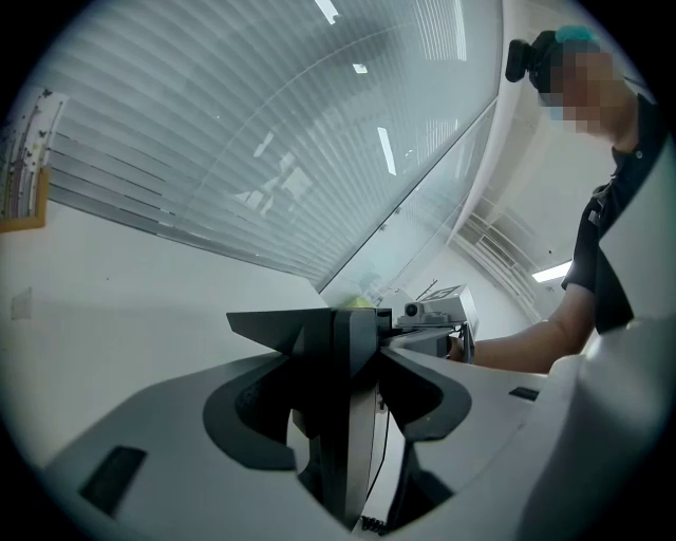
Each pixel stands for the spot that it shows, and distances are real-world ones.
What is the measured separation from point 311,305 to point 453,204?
1.510 meters

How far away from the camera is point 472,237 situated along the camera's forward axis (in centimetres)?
226.0

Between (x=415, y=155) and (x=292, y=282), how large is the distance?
0.587 metres

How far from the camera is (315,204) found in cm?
36.8

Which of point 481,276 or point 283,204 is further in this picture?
point 481,276

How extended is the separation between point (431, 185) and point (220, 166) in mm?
842

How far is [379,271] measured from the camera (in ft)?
3.333

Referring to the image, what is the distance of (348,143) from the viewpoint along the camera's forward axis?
0.298 meters

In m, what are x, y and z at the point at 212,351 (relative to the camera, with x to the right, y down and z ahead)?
(-0.149, 0.094, 0.150)

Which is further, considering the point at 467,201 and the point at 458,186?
the point at 467,201

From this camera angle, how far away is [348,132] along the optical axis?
278 millimetres

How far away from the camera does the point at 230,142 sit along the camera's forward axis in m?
0.176

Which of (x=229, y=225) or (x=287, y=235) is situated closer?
(x=229, y=225)

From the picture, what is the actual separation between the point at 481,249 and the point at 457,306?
3121mm

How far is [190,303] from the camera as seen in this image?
16.2cm

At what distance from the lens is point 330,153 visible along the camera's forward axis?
11.58 inches

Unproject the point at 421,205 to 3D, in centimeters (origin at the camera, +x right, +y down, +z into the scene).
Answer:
(44.0, -35.0, 74.3)

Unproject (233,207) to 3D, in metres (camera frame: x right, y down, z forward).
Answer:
(-0.193, -0.120, 0.254)

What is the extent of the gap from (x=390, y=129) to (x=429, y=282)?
105.14 inches

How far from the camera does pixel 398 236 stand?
2.643ft

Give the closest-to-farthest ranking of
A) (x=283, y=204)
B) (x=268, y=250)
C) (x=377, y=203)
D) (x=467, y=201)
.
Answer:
(x=283, y=204), (x=268, y=250), (x=377, y=203), (x=467, y=201)

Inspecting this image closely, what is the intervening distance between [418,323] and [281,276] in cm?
33.2

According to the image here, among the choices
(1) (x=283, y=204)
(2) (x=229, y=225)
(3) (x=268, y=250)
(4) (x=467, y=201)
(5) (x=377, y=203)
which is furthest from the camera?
(4) (x=467, y=201)
